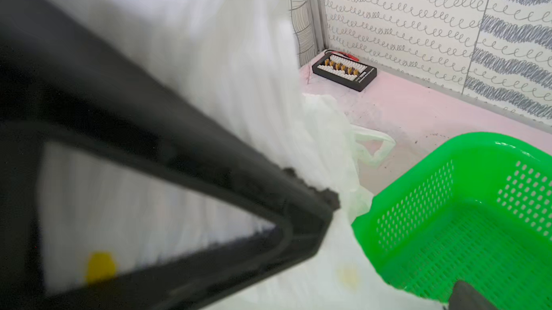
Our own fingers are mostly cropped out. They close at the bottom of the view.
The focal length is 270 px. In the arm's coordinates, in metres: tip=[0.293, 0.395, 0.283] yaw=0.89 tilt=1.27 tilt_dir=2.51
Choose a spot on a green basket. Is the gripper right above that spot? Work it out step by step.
Green basket: pixel (492, 216)
Where the gripper would land: (316, 298)
Offset right in the picture ≈ 0.207 m
Offset up in the picture ≈ 0.168 m
Picture right, in the arm's axes = (cos(yaw), sin(yaw)) = (cos(0.89), sin(0.89)) = (0.629, 0.777)
Picture up, in the arm's axes = (-sin(yaw), cos(yaw)) = (-0.777, 0.629)
Move = offset right * picture right + offset up * picture up = 0.207 * (0.629, 0.777) + 0.168 * (-0.777, 0.629) = (0.000, 0.267) m
New position = tip + move = (0.293, 0.395) + (0.000, 0.267) = (0.293, 0.662) m
Length of the move = sqrt(0.000^2 + 0.267^2) = 0.267 m
Lined up (within 0.02 m)? 0.267 >= 0.02, so no
